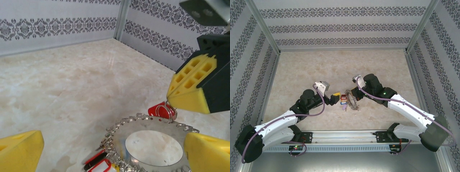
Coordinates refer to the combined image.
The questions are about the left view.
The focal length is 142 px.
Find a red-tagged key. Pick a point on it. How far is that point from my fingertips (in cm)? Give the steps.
Where the fingertips would meet: at (113, 138), depth ≈ 9.4 cm
Red-tagged key: at (156, 109), depth ≈ 18.6 cm
Forward = object depth - fingertip depth = 18.6 - 9.4 = 9.2 cm
Right of the fingertips ≈ 5.7 cm
Down from the fingertips ≈ -0.5 cm
Distance = sqrt(forward^2 + right^2 + down^2) = sqrt(9.2^2 + 5.7^2 + (-0.5)^2) = 10.8 cm
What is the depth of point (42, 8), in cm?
51.4
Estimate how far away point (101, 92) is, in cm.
43.2
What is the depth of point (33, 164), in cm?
8.5
